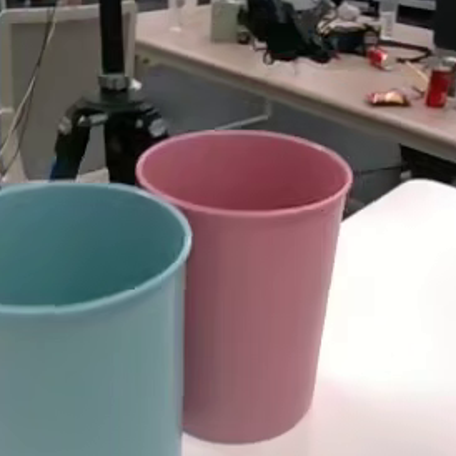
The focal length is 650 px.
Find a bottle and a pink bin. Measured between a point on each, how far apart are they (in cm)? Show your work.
Bottle: pixel (390, 2), depth ≈ 240.6 cm
Pink bin: pixel (265, 228), depth ≈ 43.9 cm
Offset in the image plane ≈ 116.9 cm
Depth offset = 240.6 - 43.9 = 196.7 cm
Distance = sqrt(offset in the image plane^2 + depth offset^2) = sqrt(116.9^2 + 196.7^2) = 228.8 cm
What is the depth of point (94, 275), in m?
0.488
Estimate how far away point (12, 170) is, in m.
1.974
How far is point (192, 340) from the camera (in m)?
0.507
